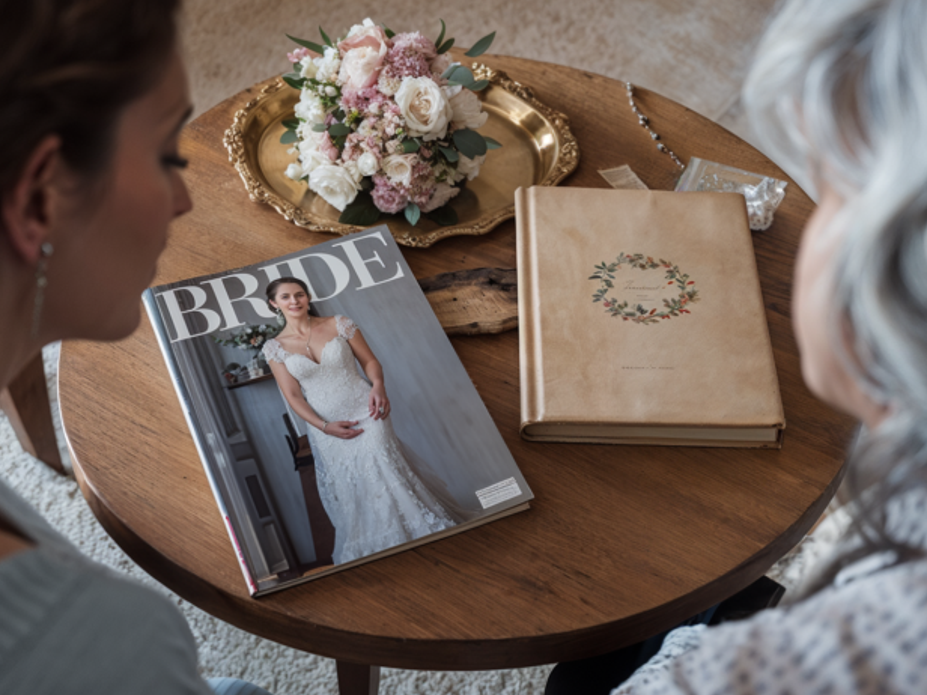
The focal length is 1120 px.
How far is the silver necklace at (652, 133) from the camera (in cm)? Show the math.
Endpoints: (624, 84), (682, 171)
True size ≈ 13.7 cm
Apparent size = √((682 - 624)² + (171 - 84)²) = 105 px
Distance from the camera = focal length × true size / apparent size = 1120 × 13.7 / 105 = 146.1 cm
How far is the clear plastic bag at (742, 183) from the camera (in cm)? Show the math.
Endpoints: (686, 167), (776, 209)
True size ≈ 12.2 cm
Apparent size = √((776 - 686)² + (209 - 167)²) = 99 px
Distance from the camera = focal length × true size / apparent size = 1120 × 12.2 / 99 = 138.0 cm
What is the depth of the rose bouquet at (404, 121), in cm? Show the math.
Endpoints: (282, 143), (500, 143)
True size ≈ 25.5 cm
Apparent size = 500 - 282 = 218 px
Distance from the camera = focal length × true size / apparent size = 1120 × 25.5 / 218 = 131.0 cm
